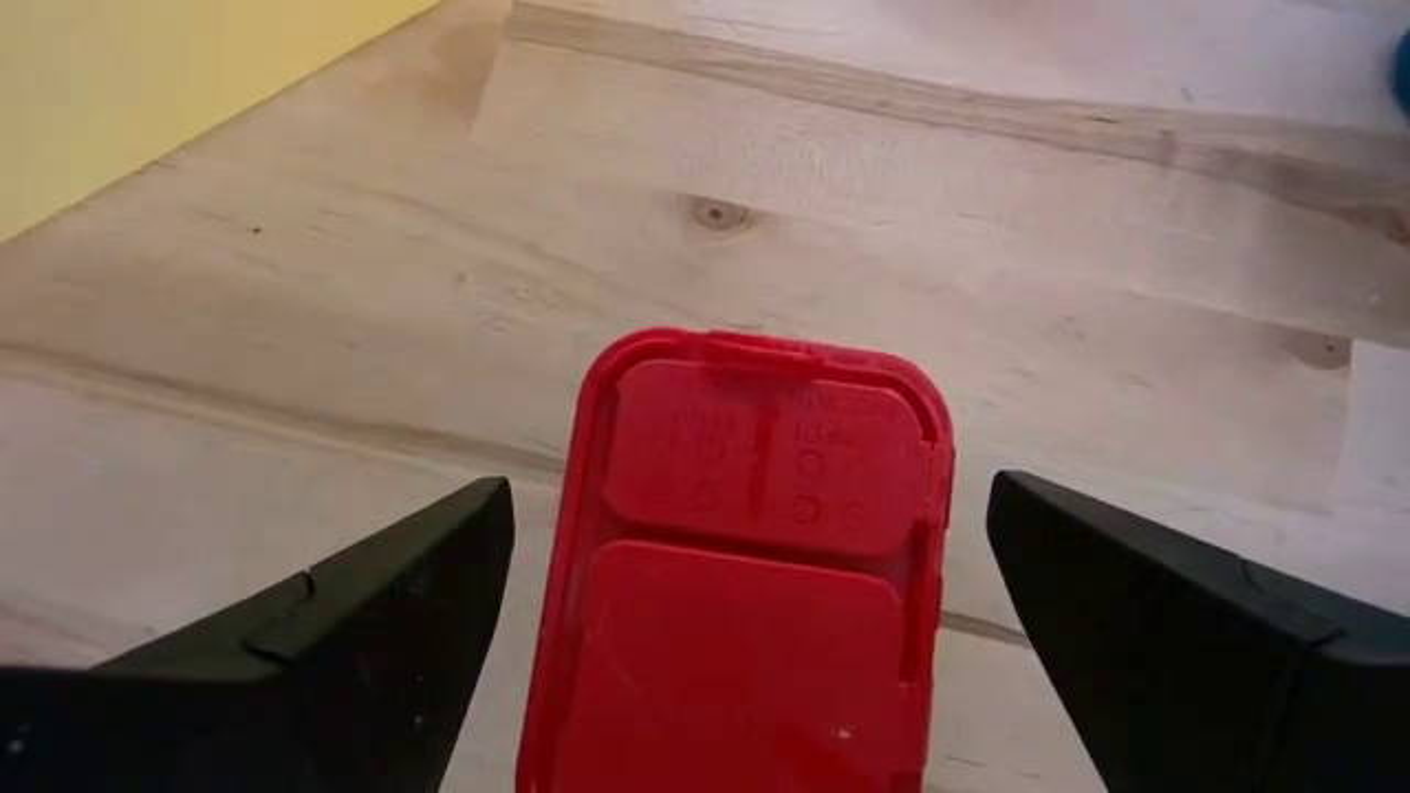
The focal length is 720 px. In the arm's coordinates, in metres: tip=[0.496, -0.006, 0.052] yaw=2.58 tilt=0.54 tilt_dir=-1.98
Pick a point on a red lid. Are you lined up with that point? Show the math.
Red lid: at (741, 606)
Spot straight below the gripper: (773, 517)
Offset right in the picture ~ -0.004 m
Offset up in the picture ~ -0.011 m
Picture right, in the arm's axes = (cos(yaw), sin(yaw)) = (cos(2.58), sin(2.58)) = (-0.846, 0.533)
Picture up, in the arm's axes = (-sin(yaw), cos(yaw)) = (-0.533, -0.846)
Move = offset right * picture right + offset up * picture up = -0.004 * (-0.846, 0.533) + (-0.011) * (-0.533, -0.846) = (0.009, 0.007) m
Target = tip + move = (0.496, -0.006) + (0.009, 0.007) = (0.505, 0.001) m
Distance to move = sqrt(0.009**2 + 0.007**2) = 0.011 m
Lined up (within 0.02 m)? 0.011 < 0.02, so yes
